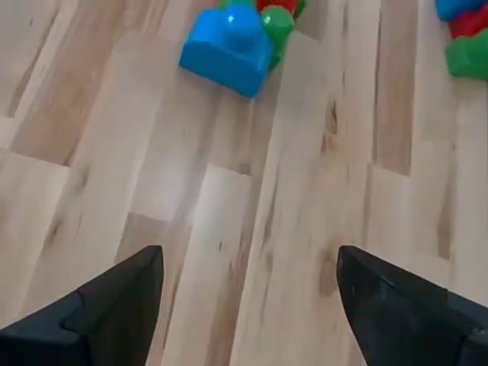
> If you stuck a marker halfway between the green block near [485, 55] and the blue block near [227, 49], which side of the marker would the blue block near [227, 49] be on, right or left?
[1] left
[2] right
[1]
> Picture this frame reflected across its vertical center line. On which side of the blue block near [227, 49], left or right, does the green block near [485, 55] land?
[1] left
[2] right
[1]
